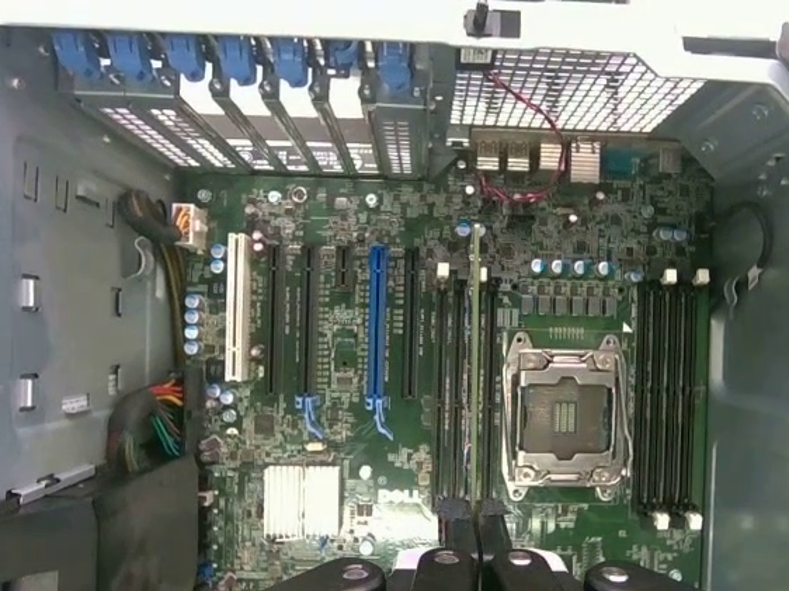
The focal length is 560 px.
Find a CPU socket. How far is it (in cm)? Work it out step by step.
Pixel: (566, 435)
Edges: (567, 350), (567, 486)
Apparent size = 486 - 350 = 136 px
Real size ≈ 8.3 cm
Depth = focal length · real size / apparent size = 560 · 8.3 / 136 = 34.2 cm
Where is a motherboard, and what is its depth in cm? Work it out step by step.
Pixel: (410, 344)
Edges: (207, 390), (705, 363)
Apparent size = √((705 - 207)² + (390 - 363)²) = 499 px
Real size ≈ 30.3 cm
Depth = focal length · real size / apparent size = 560 · 30.3 / 499 = 34.0 cm
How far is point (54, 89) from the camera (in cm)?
21.9
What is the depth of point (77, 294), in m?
0.240
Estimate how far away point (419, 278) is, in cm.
33.5
